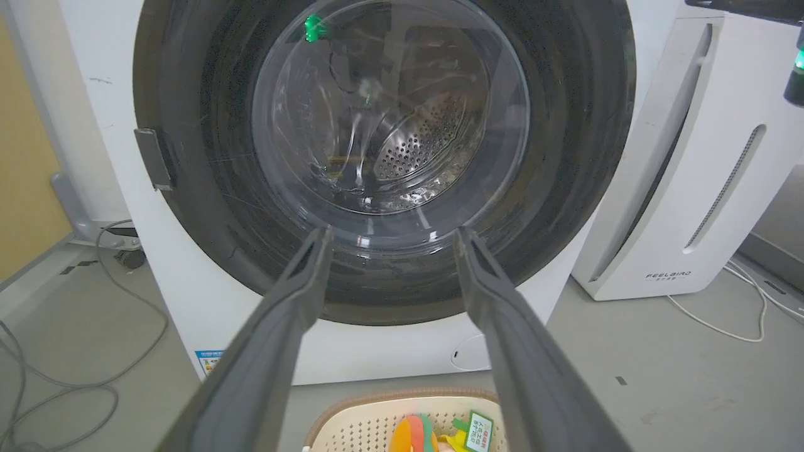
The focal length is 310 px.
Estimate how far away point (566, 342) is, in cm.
70.9
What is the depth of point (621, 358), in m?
0.678
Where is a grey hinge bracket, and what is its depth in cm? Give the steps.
Pixel: (154, 156)
Endpoints: (143, 128), (163, 191)
Size in the image = sqrt((163 - 143)^2 + (191 - 128)^2) = 66 px
Physical size ≈ 6.1 cm
Distance from the camera = focal length * physical size / size in the image = 310 * 6.1 / 66 = 28.7 cm
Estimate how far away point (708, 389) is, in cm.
61.2
